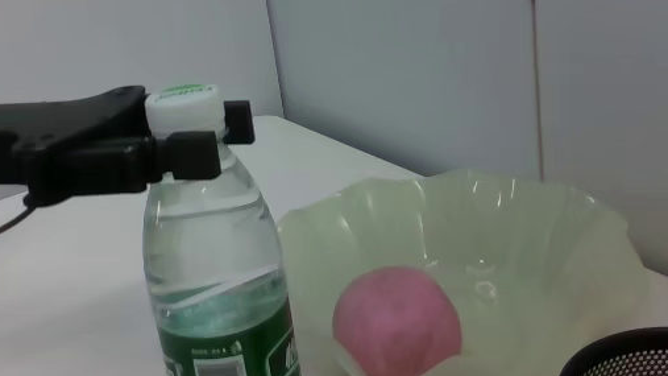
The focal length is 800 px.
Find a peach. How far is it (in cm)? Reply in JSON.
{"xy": [399, 322], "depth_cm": 39.9}
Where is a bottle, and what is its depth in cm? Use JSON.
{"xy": [216, 296], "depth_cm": 33.3}
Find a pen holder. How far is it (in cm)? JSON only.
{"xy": [615, 375], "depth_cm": 28.1}
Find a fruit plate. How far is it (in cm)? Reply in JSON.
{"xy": [536, 224], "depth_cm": 49.5}
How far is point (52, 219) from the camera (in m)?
0.716
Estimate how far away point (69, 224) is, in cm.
69.8
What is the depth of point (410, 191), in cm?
54.4
